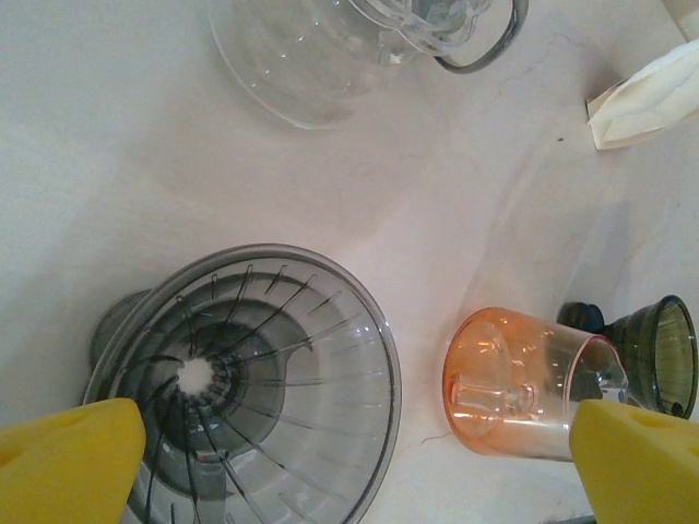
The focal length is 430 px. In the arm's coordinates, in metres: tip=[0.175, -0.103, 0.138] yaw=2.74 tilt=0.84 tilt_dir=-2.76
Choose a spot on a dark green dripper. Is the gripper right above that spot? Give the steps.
Dark green dripper: at (653, 338)
Where the gripper would land: (185, 365)
Error right in the picture ≈ 0.323 m
Error up in the picture ≈ -0.004 m
Picture right, in the arm's axes = (cos(yaw), sin(yaw)) = (cos(2.74), sin(2.74)) = (-0.920, 0.391)
Picture up, in the arm's axes = (-sin(yaw), cos(yaw)) = (-0.391, -0.920)
Move = error right × picture right + error up × picture up = 0.323 × (-0.920, 0.391) + (-0.004) × (-0.391, -0.920) = (-0.296, 0.130) m
New position = tip + move = (0.175, -0.103) + (-0.296, 0.130) = (-0.121, 0.027) m
Distance to move = √((-0.296)² + 0.130²) = 0.323 m
Lined up (within 0.02 m)? 0.323 ≥ 0.02, so no
